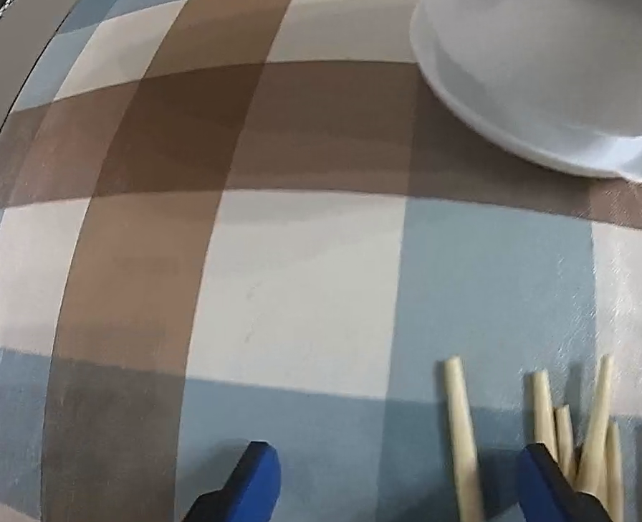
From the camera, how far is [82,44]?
0.703ft

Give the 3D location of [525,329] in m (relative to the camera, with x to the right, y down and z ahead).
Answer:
(0.060, 0.019, 0.119)

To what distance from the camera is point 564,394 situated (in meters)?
0.11

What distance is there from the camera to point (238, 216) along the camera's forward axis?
0.485 feet

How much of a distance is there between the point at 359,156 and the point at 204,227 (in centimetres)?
5.7

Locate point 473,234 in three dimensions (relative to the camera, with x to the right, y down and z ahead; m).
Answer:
(0.047, -0.009, 0.132)

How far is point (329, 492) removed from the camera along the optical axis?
4.41 inches

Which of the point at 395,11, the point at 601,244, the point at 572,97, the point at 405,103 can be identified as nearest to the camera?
the point at 572,97

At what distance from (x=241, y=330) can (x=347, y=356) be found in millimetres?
34

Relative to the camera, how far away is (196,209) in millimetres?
152

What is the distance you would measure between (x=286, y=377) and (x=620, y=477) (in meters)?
0.10

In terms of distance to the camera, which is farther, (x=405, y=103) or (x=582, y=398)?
(x=405, y=103)

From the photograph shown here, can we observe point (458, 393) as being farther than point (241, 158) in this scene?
No

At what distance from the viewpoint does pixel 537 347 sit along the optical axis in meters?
0.12

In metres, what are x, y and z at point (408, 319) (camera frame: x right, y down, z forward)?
(0.025, 0.017, 0.126)

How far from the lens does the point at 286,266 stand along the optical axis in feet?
0.45

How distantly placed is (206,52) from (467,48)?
123 mm

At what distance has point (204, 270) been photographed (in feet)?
0.47

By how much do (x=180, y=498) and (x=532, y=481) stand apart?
0.10m

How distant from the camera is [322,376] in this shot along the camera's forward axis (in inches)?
4.88

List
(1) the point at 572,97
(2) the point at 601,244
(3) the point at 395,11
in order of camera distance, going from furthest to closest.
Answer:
(3) the point at 395,11
(2) the point at 601,244
(1) the point at 572,97

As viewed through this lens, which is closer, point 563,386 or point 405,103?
point 563,386

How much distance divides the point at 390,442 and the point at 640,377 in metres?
0.08
